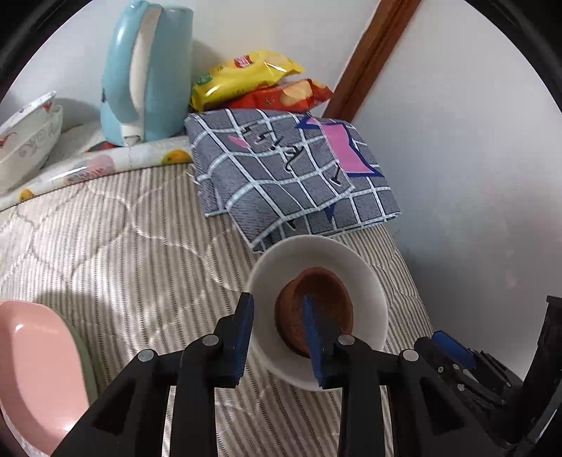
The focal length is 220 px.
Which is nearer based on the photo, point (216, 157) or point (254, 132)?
point (216, 157)

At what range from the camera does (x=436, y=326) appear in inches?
13.51

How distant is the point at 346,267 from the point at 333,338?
11.6 centimetres

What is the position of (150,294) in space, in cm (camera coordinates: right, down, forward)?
(-11.3, 4.4, 16.4)

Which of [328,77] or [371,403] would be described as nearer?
[371,403]

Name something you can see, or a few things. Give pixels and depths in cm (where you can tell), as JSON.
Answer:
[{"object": "folded grey checked cloth", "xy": [291, 175], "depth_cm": 24.1}, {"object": "brown clay bowl", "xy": [326, 292], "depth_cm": 17.4}, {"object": "white bowl", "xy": [355, 266], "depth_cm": 18.4}, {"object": "pink plate", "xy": [32, 369]}, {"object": "blue kettle", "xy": [146, 73]}]

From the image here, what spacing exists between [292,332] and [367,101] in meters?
0.515

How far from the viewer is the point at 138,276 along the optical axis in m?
0.167

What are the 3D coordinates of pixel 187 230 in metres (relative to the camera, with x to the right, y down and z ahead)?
(-0.092, -0.014, 0.208)

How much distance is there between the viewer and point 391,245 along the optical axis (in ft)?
0.976

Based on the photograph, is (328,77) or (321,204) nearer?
(321,204)

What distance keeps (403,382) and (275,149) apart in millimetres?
251

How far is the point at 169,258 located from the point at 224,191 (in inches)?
3.26

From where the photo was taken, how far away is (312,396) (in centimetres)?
16.0

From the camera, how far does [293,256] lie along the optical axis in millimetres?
174

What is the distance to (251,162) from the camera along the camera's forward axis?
0.205 m

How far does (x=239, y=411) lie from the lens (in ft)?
0.451

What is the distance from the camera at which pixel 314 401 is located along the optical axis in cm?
15.7
